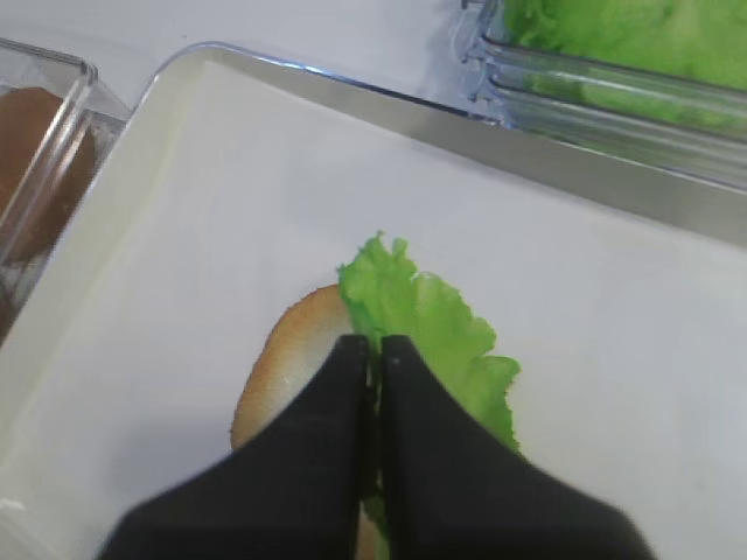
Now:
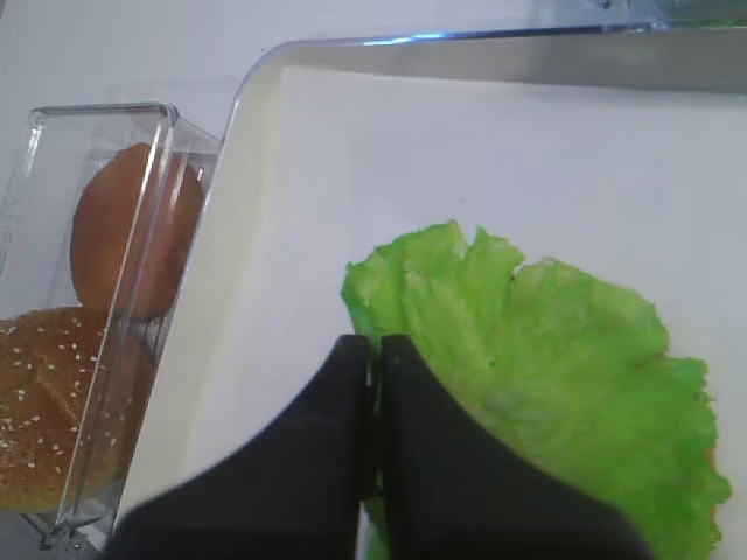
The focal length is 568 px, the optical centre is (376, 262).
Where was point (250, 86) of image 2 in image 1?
[172, 70]
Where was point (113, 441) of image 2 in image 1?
out of view
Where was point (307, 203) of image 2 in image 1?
[204, 186]
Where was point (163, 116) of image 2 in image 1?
[83, 72]
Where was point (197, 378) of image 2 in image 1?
[58, 324]
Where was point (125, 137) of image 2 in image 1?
[16, 75]
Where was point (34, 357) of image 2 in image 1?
out of view
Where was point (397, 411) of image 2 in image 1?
on the gripper
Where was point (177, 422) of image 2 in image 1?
[28, 363]
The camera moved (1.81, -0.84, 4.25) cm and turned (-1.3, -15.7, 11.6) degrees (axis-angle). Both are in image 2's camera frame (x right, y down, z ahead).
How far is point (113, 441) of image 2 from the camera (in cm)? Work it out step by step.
Match in image 1: out of view, so can't triangulate
Estimated depth ~ 25.0 cm
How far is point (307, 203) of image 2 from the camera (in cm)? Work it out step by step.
Match in image 1: (204, 186)
Lens distortion: small
Without the rotation = (204, 186) rotated by (1.3, 15.7, -11.6) degrees = (351, 196)
Disparity in x = 351 - 307 = 44 px
Pixels from centre = 351 - 376 = -25 px
Depth = (focal length * move right - pixels from centre * move ahead) / disparity = (568 * 1.81 - (-25) * 4.25) / 44 = (1028.08 - (-106.25)) / 44 = 1134.33 / 44 = 25.8 cm
